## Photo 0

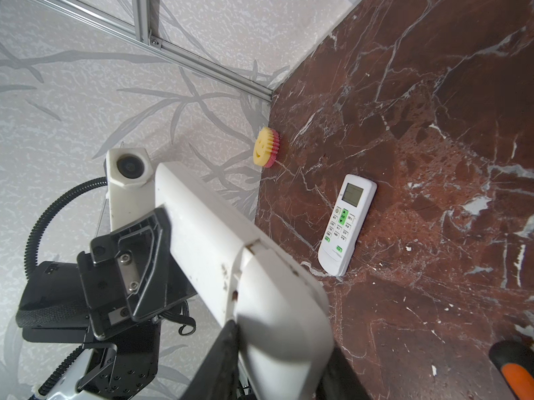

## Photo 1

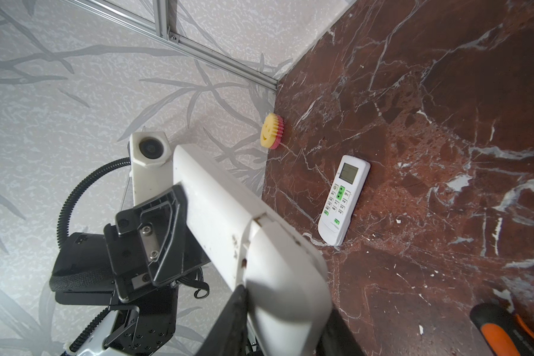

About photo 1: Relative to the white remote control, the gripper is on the left.
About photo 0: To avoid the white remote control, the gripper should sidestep left.
